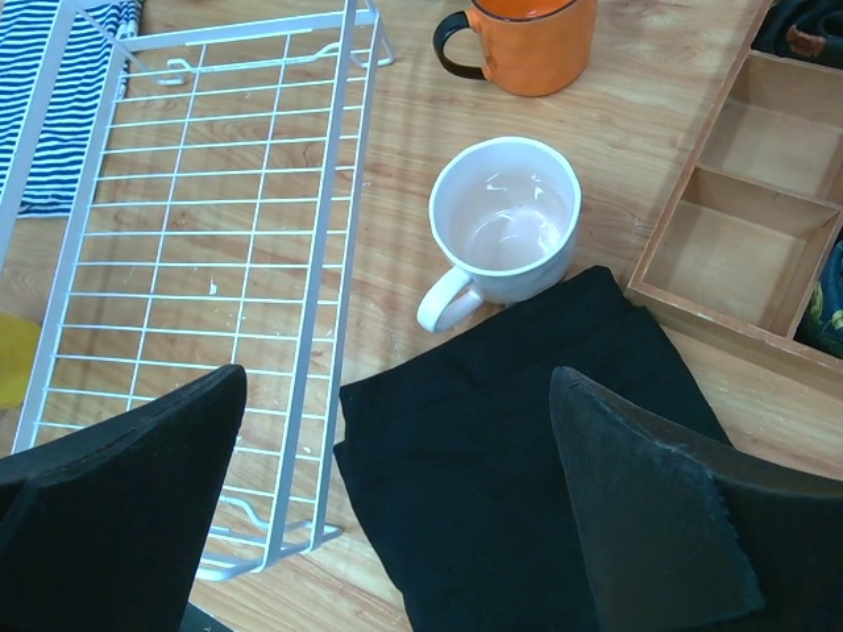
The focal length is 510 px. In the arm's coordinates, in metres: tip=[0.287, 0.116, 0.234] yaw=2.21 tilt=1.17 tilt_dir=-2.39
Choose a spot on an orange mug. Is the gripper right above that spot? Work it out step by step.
Orange mug: at (534, 40)
Spot straight below the gripper: (479, 425)
Offset right in the picture ≈ 0.051 m
Offset up in the picture ≈ 0.249 m
Picture right, in the arm's axes = (cos(yaw), sin(yaw)) = (cos(2.21), sin(2.21)) = (-0.597, 0.803)
Picture up, in the arm's axes = (-sin(yaw), cos(yaw)) = (-0.803, -0.597)
Move = offset right · picture right + offset up · picture up = 0.051 · (-0.597, 0.803) + 0.249 · (-0.803, -0.597) = (-0.230, -0.108) m
Goal = tip + move = (0.287, 0.116) + (-0.230, -0.108) = (0.057, 0.008) m
Length of the move = √((-0.230)² + (-0.108)²) = 0.254 m
Lined up (within 0.02 m)? 0.254 ≥ 0.02, so no
